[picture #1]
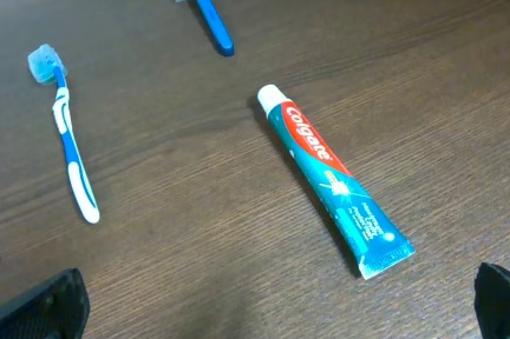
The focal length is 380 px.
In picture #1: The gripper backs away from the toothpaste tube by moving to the left.
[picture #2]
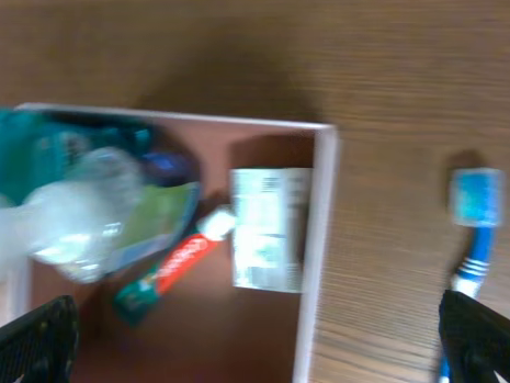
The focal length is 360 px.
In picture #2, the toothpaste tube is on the left.
